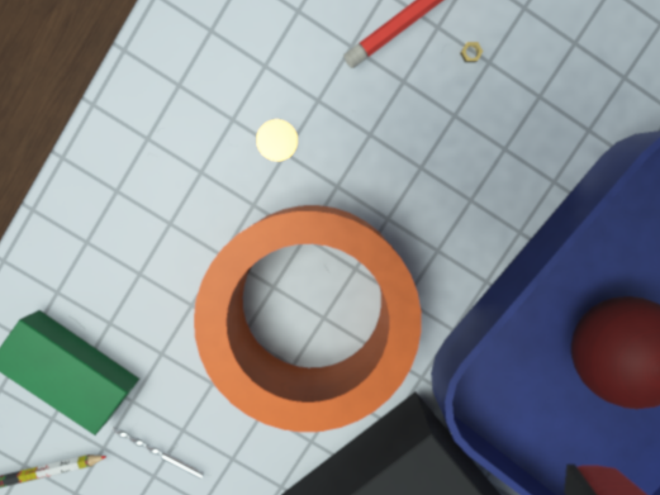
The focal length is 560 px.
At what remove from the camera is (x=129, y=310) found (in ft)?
1.016

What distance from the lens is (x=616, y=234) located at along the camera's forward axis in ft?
0.982

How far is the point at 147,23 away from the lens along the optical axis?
28.9 cm

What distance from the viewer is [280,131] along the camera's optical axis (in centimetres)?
29.4

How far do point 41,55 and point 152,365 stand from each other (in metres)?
1.031

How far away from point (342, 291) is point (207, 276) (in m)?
0.081

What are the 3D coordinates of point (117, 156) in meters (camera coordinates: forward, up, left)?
(0.299, 0.048, 0.112)

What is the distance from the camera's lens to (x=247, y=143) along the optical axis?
11.70 inches

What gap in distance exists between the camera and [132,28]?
290mm

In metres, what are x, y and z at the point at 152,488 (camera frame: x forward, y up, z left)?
(0.324, -0.138, 0.101)

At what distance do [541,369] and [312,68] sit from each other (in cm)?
20.6

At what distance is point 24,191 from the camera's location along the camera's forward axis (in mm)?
1153

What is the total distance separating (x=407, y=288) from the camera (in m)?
0.258
